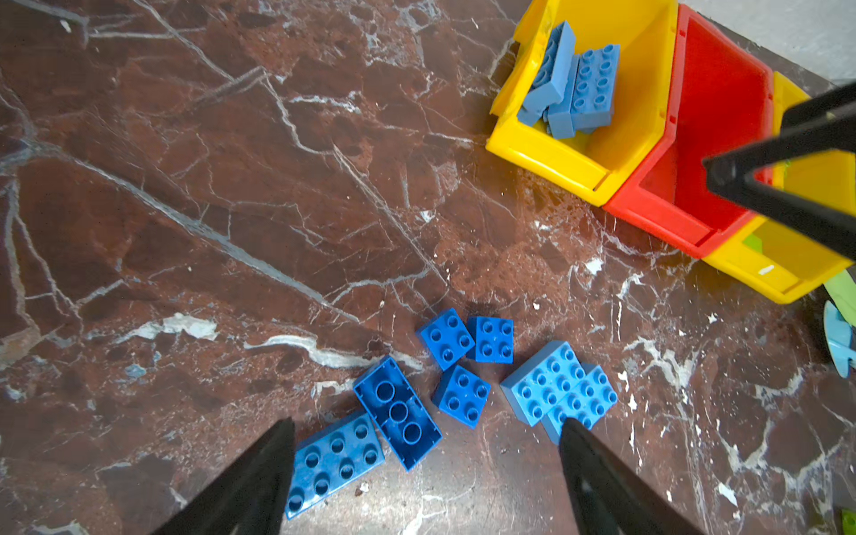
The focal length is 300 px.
[request] From what the wrist cam shows, up or down to be dead-on the red container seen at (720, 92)?
[reply] up
[request] How far do the arm's fingertips sit from the small dark blue lego seen at (384, 393)? Report lengths in millimetres. Digits only.
[reply] 119
[request] State whether the red container appears left or right of the gripper.
[reply] right
[request] Based on this wrist cam shot, is the light blue lego seen at (542, 381) left of where the TCP is now? (yes/no)
[reply] No.
